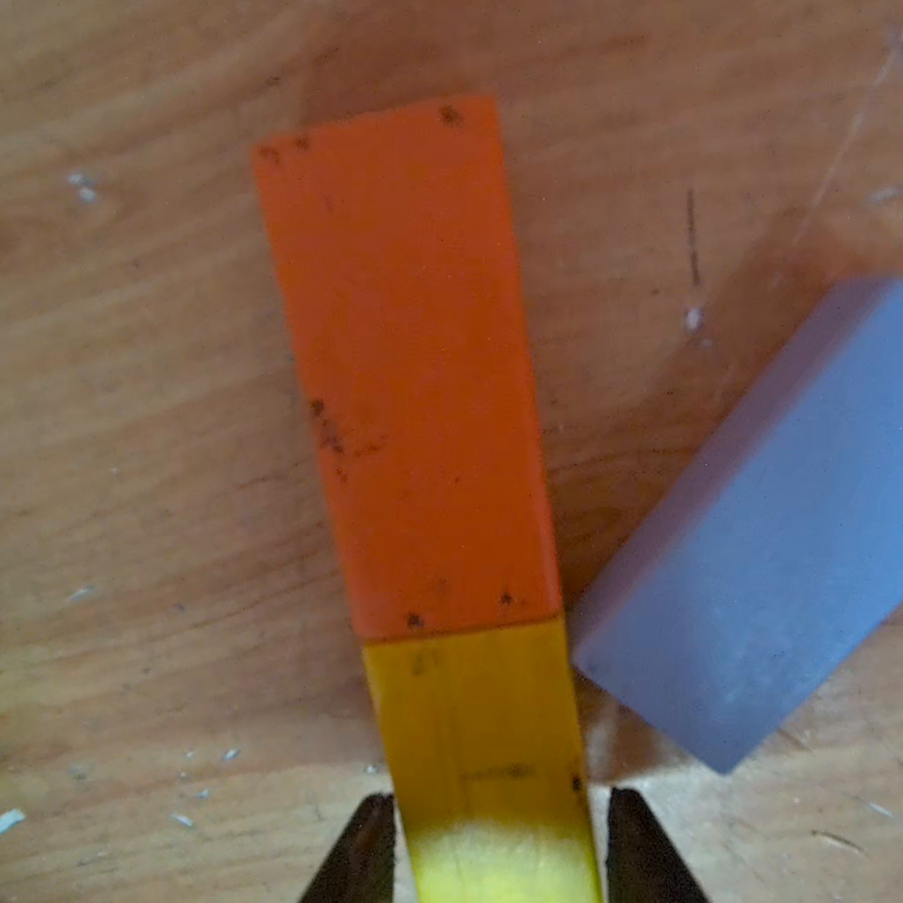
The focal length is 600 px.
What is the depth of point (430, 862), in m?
0.092
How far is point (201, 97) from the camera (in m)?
0.083
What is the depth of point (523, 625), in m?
0.082
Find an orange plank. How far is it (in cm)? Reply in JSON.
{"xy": [407, 364], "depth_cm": 7.4}
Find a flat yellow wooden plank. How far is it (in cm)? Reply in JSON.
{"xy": [483, 732], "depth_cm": 8.6}
